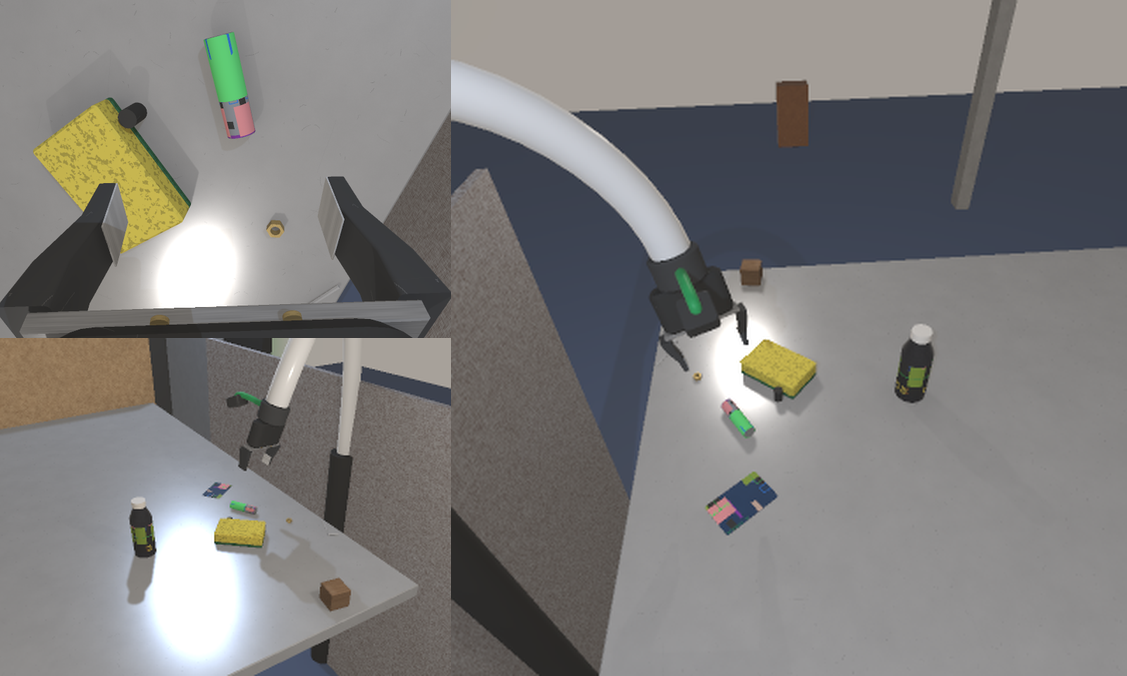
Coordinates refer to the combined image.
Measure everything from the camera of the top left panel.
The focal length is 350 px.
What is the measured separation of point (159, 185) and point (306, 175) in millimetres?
115

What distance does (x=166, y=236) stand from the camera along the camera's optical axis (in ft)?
1.049

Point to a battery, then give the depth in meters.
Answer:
[230, 85], 0.234 meters

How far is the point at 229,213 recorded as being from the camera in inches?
11.77

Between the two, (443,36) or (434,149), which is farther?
(434,149)

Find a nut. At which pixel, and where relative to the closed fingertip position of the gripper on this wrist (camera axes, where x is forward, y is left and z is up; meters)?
[274, 232], offset (0.151, -0.043, -0.041)

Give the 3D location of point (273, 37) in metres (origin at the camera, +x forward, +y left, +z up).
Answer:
(0.238, -0.032, 0.089)

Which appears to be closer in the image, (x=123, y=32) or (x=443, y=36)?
(x=443, y=36)

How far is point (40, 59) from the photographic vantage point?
10.65 inches

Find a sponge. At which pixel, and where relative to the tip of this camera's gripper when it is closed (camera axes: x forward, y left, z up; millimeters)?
[115,160], offset (118, 82, 19)

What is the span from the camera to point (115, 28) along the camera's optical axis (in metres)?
0.252

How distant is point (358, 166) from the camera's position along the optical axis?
0.264m

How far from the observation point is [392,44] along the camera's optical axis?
22.8 centimetres

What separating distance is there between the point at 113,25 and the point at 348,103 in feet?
0.580

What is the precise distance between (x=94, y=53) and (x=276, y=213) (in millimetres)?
190

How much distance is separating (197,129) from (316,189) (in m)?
0.105

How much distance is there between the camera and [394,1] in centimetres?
21.8

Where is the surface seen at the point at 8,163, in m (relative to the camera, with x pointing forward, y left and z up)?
(0.315, 0.196, 0.005)

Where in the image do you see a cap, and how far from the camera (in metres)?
(132, 115), 0.254 metres

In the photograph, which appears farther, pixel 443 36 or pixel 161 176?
pixel 161 176

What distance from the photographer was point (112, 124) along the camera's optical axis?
0.838 feet
